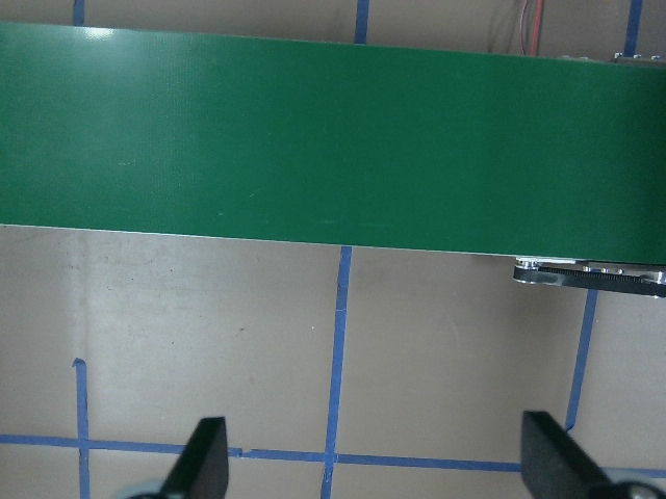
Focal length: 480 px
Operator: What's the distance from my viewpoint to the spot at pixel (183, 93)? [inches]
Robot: 14.0 inches
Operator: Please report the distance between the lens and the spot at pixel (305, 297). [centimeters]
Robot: 45.7 centimeters
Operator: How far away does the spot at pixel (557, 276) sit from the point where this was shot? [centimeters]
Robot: 40.0 centimeters
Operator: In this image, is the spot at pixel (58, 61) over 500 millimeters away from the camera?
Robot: Nope
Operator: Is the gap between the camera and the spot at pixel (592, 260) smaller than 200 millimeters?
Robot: Nope
